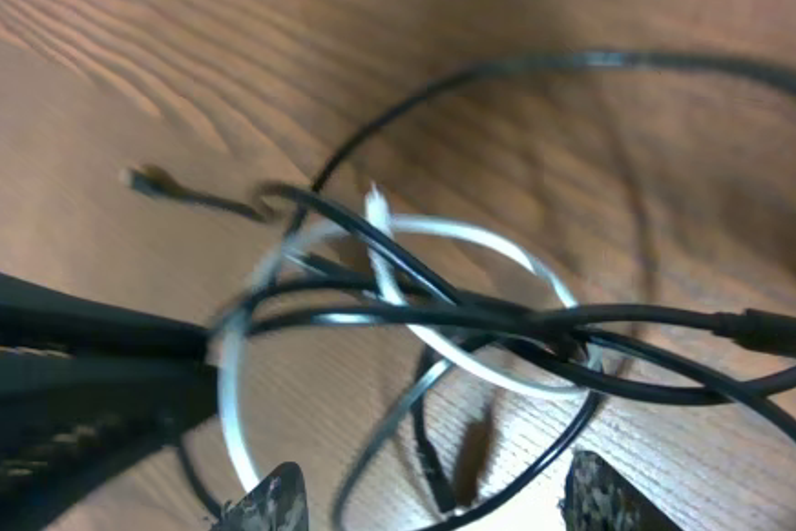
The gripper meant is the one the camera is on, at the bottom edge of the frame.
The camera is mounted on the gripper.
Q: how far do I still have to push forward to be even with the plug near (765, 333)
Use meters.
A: 0.088m.
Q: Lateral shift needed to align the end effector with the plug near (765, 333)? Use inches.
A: 4.1in right.
